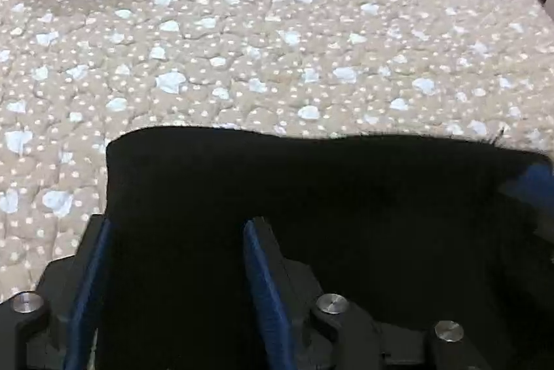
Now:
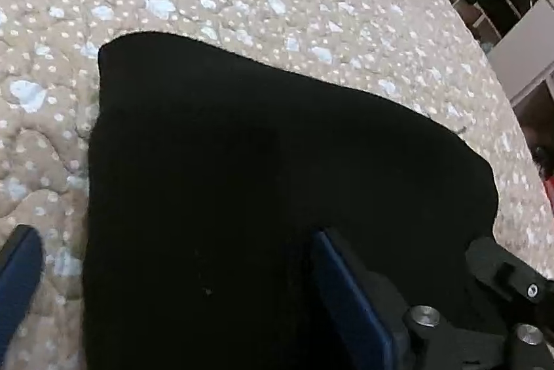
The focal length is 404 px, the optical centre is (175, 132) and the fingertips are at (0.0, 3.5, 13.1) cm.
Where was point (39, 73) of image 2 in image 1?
[65, 180]
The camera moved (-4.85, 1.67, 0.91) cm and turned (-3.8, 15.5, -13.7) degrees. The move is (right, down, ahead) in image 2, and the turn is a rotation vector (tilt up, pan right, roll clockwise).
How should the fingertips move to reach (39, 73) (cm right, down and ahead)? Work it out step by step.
In image 1: (65, 180)
Lens distortion: small
Corrected for the turn = (65, 180) rotated by (3.8, -15.5, 13.7) degrees = (-70, 113)
Shift in x = -70 - 39 = -109 px
Pixels from centre = -70 - 175 = -245 px
Depth = (focal length * move right - pixels from centre * move ahead) / shift = (404 * (-4.85) - (-245) * 0.91) / (-109) = (-1959.4 - (-222.95)) / (-109) = -1736.45 / (-109) = 15.9 cm
Right of the camera ≈ -5.7 cm
Down from the camera ≈ -2.5 cm
Offset = (right, down, depth) - fingertips = (-5.7, -2.5, 15.9) - (0.0, 3.5, 13.1) = (-5.7, -6.0, 2.8) cm
Would closing now pinch that exact spot? no
